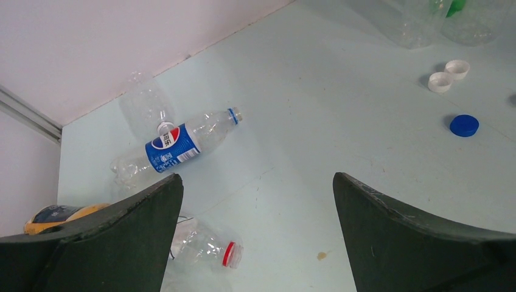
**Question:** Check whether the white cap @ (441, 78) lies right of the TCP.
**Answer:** yes

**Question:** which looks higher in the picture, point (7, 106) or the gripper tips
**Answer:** Point (7, 106) is higher in the picture.

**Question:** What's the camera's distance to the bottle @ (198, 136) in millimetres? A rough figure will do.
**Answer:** The bottle @ (198, 136) sits 431 millimeters from the camera.

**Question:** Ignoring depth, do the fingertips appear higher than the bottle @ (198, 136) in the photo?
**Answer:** No.

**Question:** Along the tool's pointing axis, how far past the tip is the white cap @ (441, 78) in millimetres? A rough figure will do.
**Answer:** The axial distance from the jaws to the white cap @ (441, 78) is 254 millimeters.

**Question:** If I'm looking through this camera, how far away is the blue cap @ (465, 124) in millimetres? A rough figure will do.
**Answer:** The blue cap @ (465, 124) lies at roughly 350 millimeters from the camera.

